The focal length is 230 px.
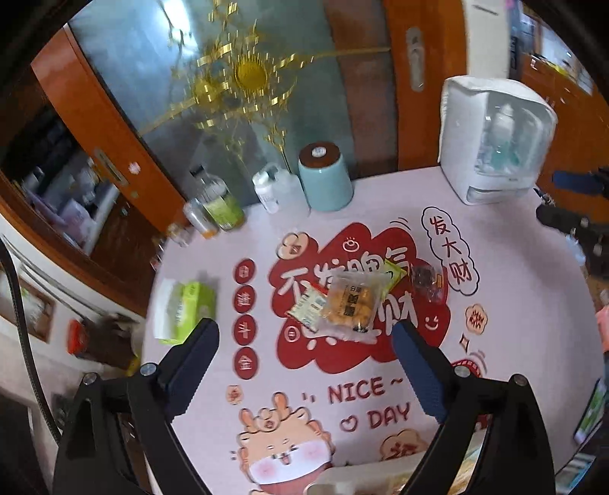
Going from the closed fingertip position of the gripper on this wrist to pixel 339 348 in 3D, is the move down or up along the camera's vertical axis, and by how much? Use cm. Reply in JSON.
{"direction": "down", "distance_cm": 12.1}

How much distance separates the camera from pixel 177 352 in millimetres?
80

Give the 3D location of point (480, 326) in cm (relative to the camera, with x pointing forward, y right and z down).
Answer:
(31.9, 32.2, 12.5)

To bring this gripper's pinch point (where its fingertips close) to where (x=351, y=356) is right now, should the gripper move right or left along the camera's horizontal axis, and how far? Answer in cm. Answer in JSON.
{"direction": "right", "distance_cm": 8.3}

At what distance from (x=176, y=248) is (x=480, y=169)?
800 millimetres

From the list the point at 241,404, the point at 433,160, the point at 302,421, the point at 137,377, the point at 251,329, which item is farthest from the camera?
the point at 433,160

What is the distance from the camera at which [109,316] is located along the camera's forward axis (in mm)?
1103

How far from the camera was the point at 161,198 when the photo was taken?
567 mm

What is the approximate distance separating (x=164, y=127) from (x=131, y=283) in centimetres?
110.8

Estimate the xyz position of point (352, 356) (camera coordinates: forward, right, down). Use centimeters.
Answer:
(36.6, 8.4, 16.6)

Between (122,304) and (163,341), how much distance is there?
102.3cm

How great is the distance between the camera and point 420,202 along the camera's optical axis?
491 millimetres

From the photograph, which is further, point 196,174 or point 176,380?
point 196,174

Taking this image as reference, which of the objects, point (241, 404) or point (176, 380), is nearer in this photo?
point (176, 380)

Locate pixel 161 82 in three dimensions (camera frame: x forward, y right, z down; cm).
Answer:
(32.3, -30.1, -37.3)

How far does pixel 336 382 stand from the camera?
1.143 ft

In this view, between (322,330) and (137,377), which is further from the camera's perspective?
(322,330)

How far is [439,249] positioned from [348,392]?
0.32 meters

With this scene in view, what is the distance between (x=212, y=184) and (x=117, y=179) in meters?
0.34

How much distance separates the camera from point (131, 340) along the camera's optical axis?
1131mm

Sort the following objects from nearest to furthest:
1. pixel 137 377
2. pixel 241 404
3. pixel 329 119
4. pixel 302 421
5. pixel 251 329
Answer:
pixel 137 377 → pixel 302 421 → pixel 241 404 → pixel 251 329 → pixel 329 119

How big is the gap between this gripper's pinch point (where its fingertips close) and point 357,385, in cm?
28.5

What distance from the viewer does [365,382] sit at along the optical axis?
0.34 metres

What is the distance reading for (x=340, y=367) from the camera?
14.16 inches

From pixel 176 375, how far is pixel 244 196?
60.8 centimetres

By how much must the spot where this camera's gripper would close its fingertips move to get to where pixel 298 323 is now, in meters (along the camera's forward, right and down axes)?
(0.290, -0.008, 0.087)

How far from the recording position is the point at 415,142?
19.81 inches
